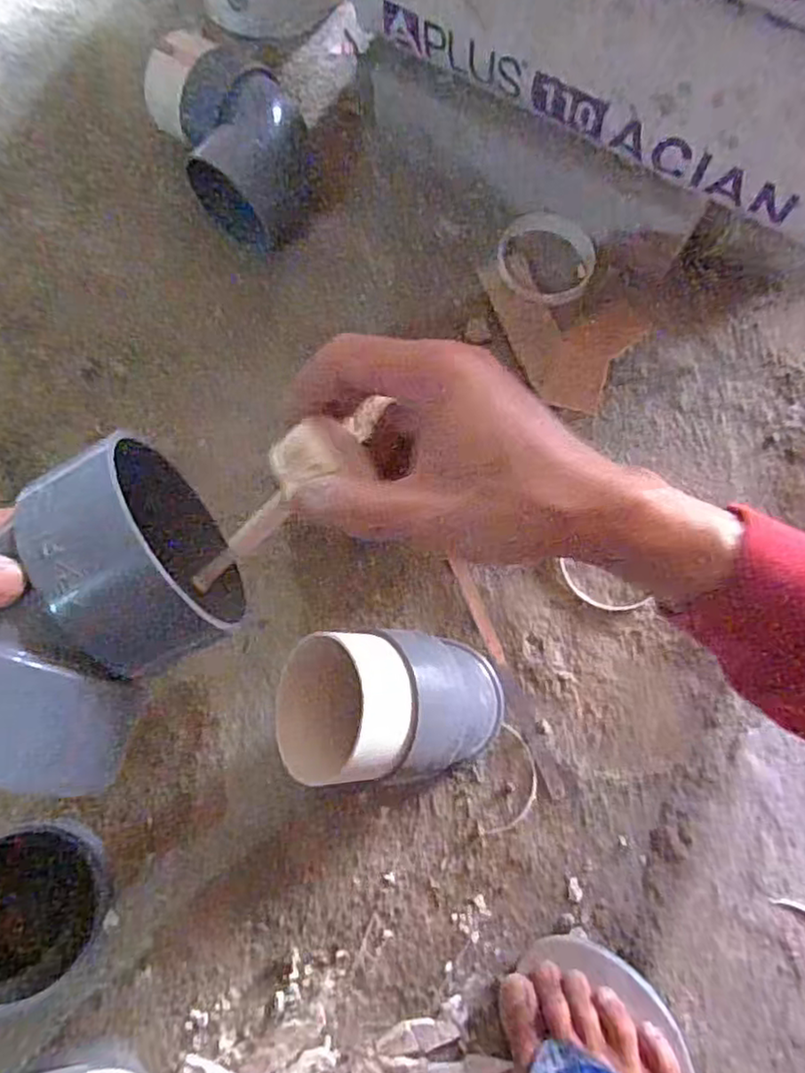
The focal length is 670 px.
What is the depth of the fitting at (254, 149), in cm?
62.6
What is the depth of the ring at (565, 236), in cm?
61.8
